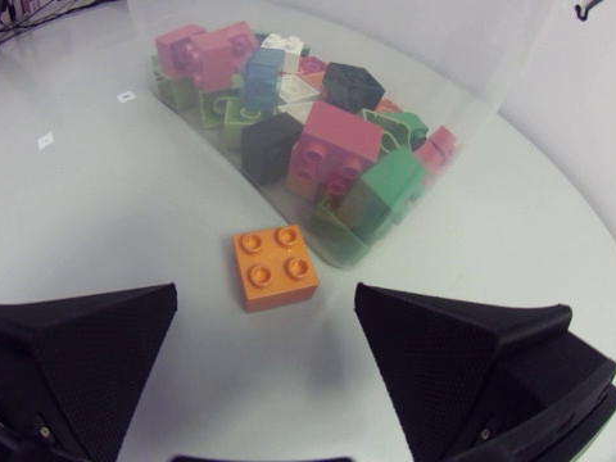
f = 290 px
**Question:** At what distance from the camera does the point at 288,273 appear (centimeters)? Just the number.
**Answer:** 12.1

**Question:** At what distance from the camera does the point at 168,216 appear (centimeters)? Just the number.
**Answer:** 14.8

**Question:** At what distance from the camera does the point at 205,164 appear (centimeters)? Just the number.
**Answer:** 17.2

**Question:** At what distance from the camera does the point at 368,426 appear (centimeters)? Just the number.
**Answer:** 10.9

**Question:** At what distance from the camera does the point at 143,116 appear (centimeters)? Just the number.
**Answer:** 19.1

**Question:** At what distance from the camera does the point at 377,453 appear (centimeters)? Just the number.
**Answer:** 10.1

